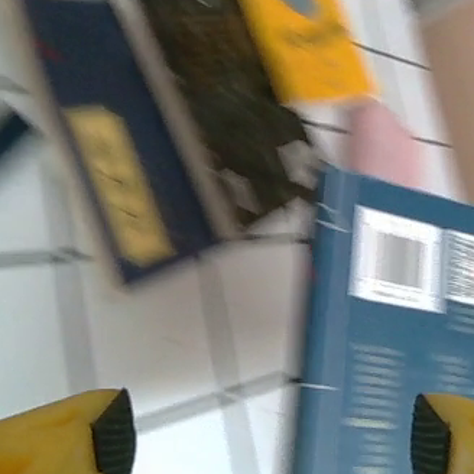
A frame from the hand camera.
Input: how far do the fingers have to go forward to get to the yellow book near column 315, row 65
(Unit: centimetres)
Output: The approach depth from the fingertips to the yellow book near column 315, row 65 is about 43.8 centimetres.
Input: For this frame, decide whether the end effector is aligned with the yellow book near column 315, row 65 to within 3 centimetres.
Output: No.
